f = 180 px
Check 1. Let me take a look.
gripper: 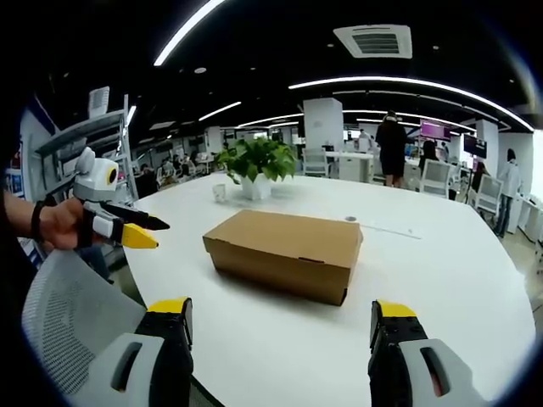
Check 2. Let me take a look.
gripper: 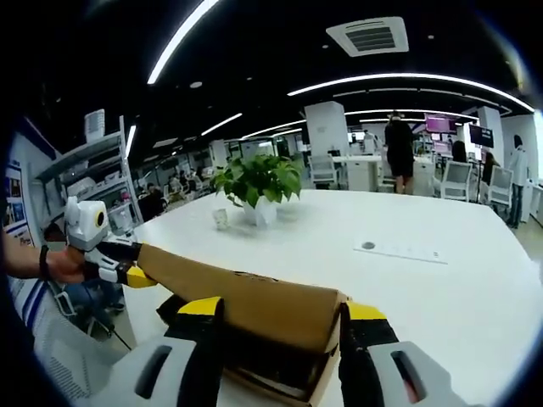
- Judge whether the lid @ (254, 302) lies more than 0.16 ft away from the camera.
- yes
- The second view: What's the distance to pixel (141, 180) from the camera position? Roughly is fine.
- 15 ft
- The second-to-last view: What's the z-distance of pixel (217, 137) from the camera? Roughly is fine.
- 18 ft
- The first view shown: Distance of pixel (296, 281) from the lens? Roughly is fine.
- 1 ft
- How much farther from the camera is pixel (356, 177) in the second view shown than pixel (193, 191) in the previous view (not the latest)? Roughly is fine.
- 6 ft
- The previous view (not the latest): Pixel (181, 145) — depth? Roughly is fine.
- 18 ft
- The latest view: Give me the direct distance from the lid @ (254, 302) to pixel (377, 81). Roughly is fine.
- 17 ft
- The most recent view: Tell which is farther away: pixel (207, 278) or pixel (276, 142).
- pixel (276, 142)
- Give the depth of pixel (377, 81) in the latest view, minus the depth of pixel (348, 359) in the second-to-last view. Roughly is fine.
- 10 ft
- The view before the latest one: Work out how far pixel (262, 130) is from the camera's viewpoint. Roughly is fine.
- 18 ft
